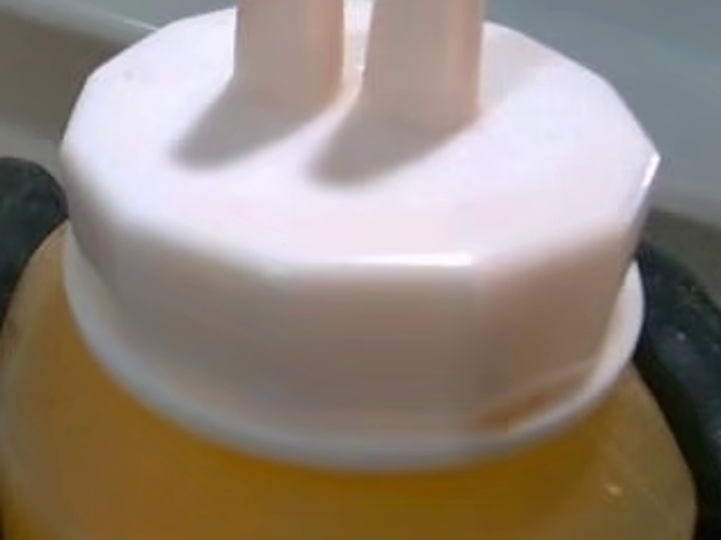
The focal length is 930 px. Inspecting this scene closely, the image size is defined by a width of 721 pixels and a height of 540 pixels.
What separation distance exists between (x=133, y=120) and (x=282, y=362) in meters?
0.019

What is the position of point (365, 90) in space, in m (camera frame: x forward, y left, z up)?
(0.062, 0.000, 0.012)

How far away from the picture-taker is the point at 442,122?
61mm

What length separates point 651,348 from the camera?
7.1 cm

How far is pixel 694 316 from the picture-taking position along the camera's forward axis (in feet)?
0.239

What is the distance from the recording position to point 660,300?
0.073m

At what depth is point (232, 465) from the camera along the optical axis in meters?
0.056

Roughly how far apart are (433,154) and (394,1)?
11 millimetres

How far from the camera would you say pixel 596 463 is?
0.208ft

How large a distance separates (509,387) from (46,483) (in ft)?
0.093

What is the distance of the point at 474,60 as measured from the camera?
0.202ft

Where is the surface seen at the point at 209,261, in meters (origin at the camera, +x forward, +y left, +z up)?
(0.052, 0.009, 0.000)

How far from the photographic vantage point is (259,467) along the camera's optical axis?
0.184ft

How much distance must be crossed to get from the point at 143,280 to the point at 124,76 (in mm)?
18

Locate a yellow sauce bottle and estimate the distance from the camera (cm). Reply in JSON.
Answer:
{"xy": [344, 403], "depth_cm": 5.5}
